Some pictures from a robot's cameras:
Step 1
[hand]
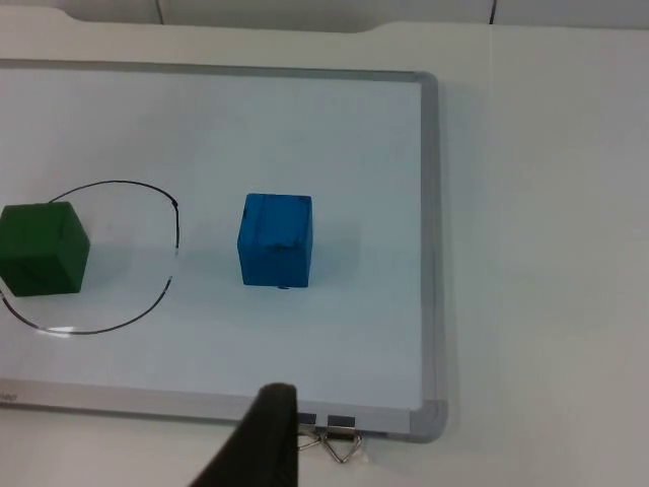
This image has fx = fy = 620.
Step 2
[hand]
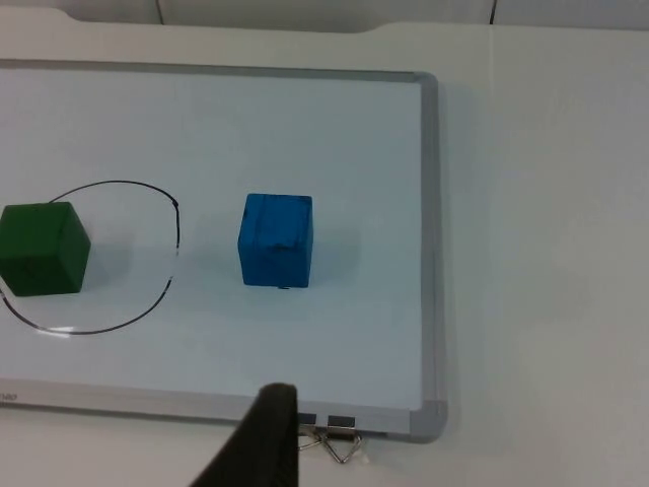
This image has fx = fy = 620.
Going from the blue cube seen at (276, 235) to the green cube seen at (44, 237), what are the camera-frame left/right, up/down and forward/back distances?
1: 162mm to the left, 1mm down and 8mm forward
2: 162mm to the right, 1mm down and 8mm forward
1
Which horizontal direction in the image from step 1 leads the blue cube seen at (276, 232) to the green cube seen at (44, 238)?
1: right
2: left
2
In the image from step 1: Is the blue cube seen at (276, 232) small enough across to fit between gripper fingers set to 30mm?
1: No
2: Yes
1
